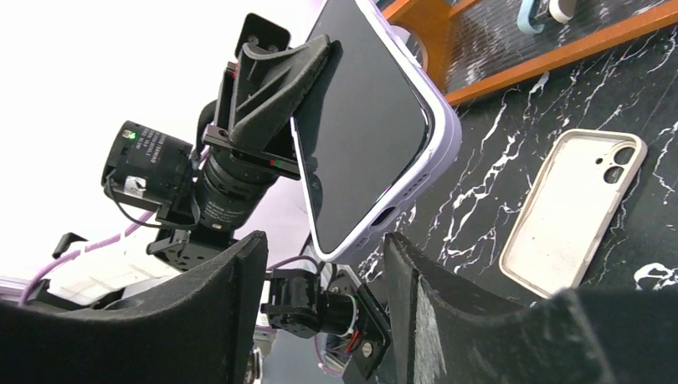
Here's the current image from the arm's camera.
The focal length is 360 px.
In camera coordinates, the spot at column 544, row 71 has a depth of 37.6 cm.
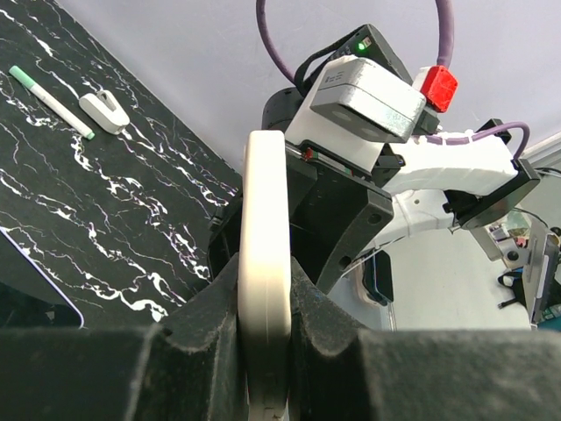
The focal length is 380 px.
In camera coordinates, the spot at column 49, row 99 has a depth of 48.6 cm.
